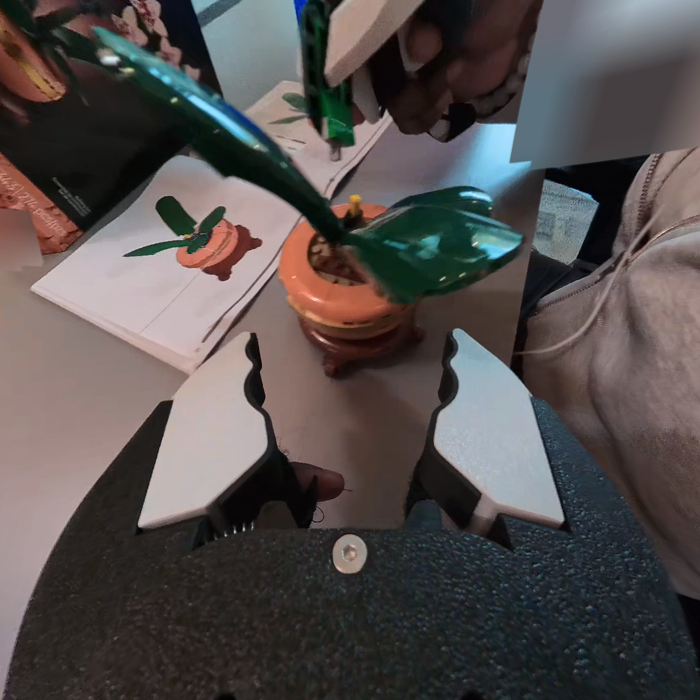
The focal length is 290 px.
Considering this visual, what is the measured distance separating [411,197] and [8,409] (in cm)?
28.7

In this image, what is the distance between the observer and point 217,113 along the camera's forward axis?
78mm

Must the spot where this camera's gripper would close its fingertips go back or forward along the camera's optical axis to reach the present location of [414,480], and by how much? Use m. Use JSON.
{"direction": "forward", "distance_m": 0.023}

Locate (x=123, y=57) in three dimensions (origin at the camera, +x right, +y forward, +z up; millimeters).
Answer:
(-50, 65, 64)

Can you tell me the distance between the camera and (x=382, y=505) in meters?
0.163

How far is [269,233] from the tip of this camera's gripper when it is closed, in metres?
0.167

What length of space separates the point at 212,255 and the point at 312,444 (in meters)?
0.185

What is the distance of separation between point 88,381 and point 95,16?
0.932 ft

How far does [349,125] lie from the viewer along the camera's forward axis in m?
0.135

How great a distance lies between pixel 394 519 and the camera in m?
0.160

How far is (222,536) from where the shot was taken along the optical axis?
0.211ft

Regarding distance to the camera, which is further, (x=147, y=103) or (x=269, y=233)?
(x=147, y=103)

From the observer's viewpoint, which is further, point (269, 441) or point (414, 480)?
point (414, 480)

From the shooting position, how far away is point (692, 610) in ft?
0.639

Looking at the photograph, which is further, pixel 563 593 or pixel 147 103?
pixel 147 103

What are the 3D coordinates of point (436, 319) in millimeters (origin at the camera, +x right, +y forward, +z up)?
(64, 217, 22)

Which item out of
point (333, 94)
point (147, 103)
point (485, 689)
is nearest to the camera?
point (485, 689)

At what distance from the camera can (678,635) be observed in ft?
0.143

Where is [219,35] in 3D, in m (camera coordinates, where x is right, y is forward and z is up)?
(-0.212, 0.476, 0.510)

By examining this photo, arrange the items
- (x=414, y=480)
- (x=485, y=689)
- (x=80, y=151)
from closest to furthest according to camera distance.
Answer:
(x=485, y=689) → (x=414, y=480) → (x=80, y=151)

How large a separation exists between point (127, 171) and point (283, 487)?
0.337 meters

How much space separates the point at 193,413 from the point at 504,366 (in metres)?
0.099

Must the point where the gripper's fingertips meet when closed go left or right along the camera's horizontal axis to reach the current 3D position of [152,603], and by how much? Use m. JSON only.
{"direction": "left", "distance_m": 0.030}

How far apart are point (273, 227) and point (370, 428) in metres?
0.195

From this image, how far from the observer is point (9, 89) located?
0.667 ft

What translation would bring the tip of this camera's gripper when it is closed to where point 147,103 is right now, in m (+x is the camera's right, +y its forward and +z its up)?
(-0.196, 0.140, 0.229)

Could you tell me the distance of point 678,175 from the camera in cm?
17.7
